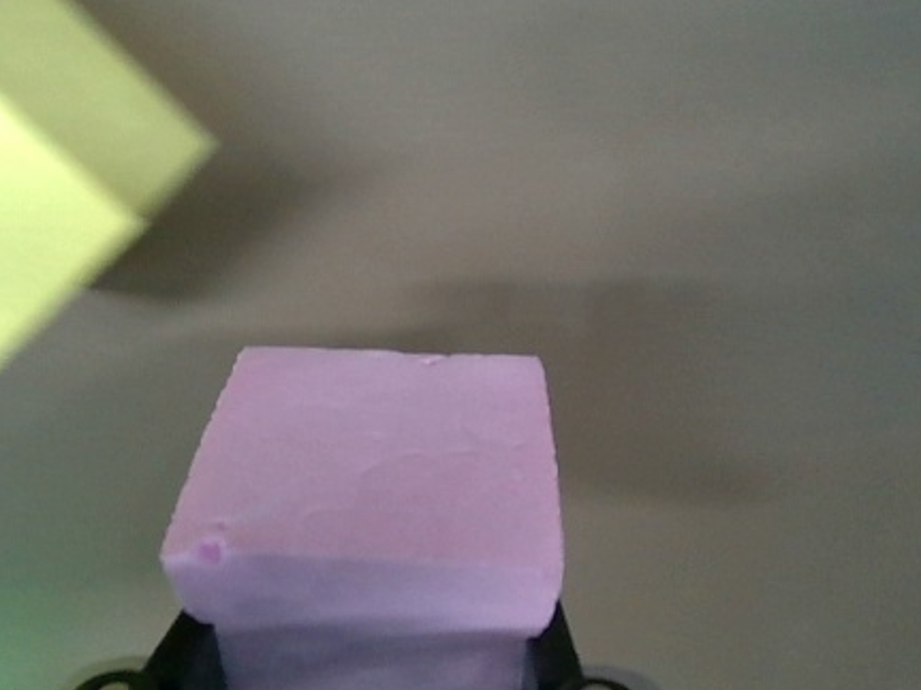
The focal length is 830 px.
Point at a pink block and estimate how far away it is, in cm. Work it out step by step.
Position in the image: (364, 537)
Edges: (162, 560), (559, 577)
Size in pixels = √((559 - 162)² + (577 - 560)²) = 397 px
Real size ≈ 6.0 cm
Depth = focal length × real size / size in pixels = 830 × 6.0 / 397 = 12.5 cm
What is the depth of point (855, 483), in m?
0.257
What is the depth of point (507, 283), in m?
0.227
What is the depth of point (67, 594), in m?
0.279
